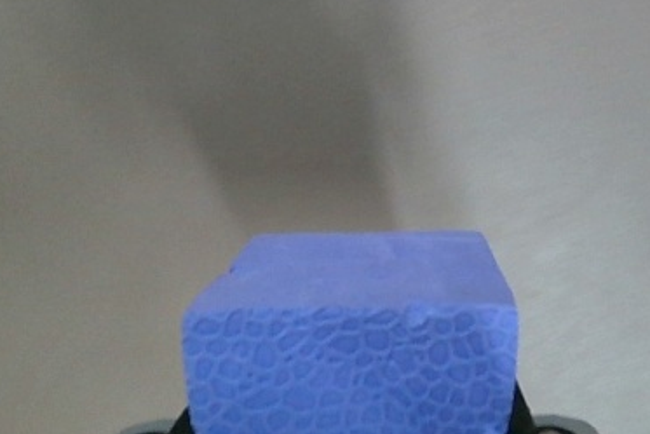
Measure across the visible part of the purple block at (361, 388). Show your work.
Real size ≈ 5.7 cm
Opposite edges: (189, 388), (513, 388)
Size in the image = 513 - 189 = 324 px
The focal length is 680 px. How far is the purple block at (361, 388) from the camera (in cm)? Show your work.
Depth = focal length · real size / size in the image = 680 · 5.7 / 324 = 12.0 cm
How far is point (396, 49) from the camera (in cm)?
27.5
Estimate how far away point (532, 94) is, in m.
0.28
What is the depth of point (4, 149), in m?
0.28
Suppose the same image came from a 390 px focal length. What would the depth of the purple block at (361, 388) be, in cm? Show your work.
Depth = focal length · real size / size in the image = 390 · 5.7 / 324 = 6.9 cm
